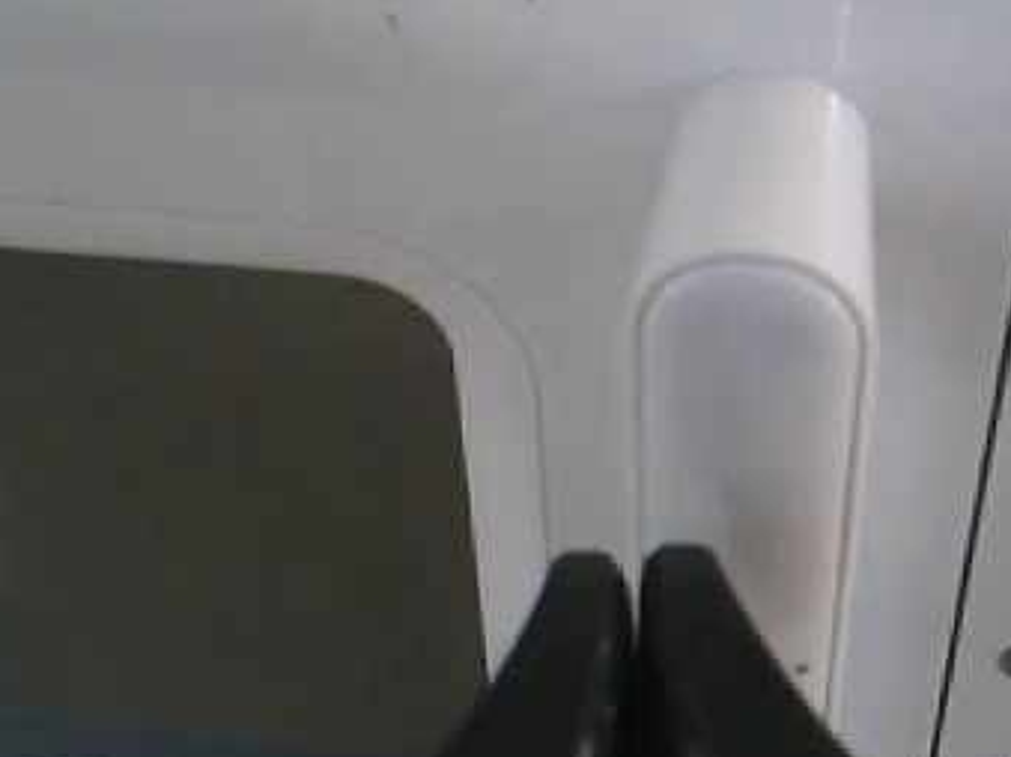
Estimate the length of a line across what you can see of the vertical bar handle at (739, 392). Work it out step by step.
Real size ≈ 2.1 cm
Opposite edges: (633, 385), (865, 401)
Size in the image = sqrt((865 - 633)^2 + (401 - 385)^2) = 233 px
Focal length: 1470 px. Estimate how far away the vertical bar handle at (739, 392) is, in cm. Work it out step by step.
Depth = focal length * real size / size in the image = 1470 * 2.1 / 233 = 13.2 cm
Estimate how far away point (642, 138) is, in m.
0.15
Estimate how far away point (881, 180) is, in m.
0.15
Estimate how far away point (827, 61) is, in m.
0.14
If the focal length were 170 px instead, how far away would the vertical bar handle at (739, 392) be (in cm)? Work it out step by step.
Depth = focal length * real size / size in the image = 170 * 2.1 / 233 = 1.5 cm
